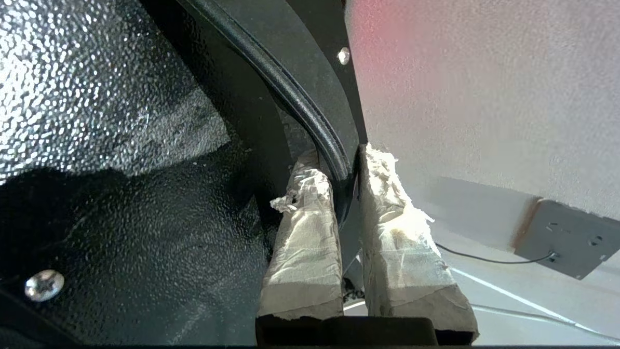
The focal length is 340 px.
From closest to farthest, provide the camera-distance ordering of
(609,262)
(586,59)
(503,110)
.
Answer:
(586,59) → (503,110) → (609,262)

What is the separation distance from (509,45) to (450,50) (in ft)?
0.16

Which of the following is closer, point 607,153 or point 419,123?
point 607,153

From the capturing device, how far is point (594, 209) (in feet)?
1.20

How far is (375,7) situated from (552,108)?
18.6 cm

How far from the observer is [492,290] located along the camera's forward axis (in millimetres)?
704

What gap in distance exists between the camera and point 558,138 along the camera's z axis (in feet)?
1.04

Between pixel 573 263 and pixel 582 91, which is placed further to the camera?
pixel 573 263

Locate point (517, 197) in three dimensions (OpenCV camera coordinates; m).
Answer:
(0.266, 0.029, 0.419)

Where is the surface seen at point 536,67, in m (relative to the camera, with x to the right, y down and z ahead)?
(0.189, -0.089, 0.272)

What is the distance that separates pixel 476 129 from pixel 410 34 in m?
0.13

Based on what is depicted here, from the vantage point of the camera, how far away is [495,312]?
0.69m

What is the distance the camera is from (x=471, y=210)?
50.2cm

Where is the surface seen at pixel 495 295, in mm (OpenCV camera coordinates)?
(398, 260, 697)

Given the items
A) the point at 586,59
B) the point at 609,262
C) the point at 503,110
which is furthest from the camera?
the point at 609,262

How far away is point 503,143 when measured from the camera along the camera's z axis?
0.36 m

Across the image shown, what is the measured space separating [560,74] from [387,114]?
19.0cm

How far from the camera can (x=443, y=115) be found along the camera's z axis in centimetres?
37.2

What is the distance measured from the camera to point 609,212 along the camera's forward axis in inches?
14.17

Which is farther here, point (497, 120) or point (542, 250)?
point (542, 250)

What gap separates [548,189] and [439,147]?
0.13 meters

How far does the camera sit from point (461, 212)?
0.52m

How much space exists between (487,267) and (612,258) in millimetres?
229
